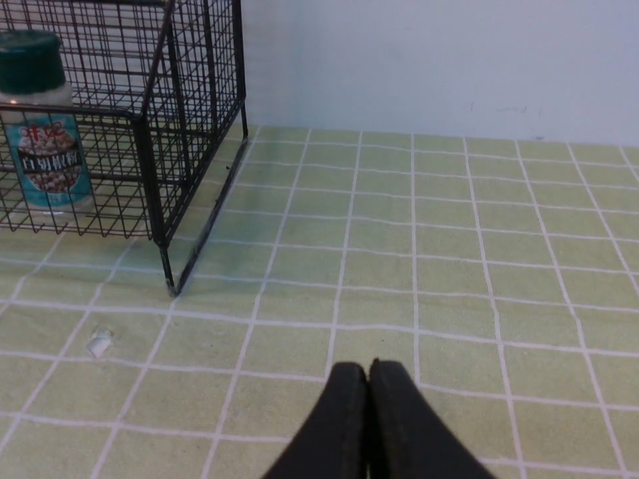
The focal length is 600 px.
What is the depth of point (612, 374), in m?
0.335
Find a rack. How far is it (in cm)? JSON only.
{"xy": [153, 77], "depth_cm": 31.1}
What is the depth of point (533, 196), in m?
0.493
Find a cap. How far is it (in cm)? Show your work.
Pixel: (20, 52)
Opposite edges: (17, 30), (26, 94)
Size in pixels = sqrt((26 - 17)^2 + (94 - 30)^2) = 65 px
Actual size: about 3.5 cm
Depth = focal length * actual size / size in pixels = 600 * 3.5 / 65 = 32.3 cm
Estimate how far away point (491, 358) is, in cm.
34.2
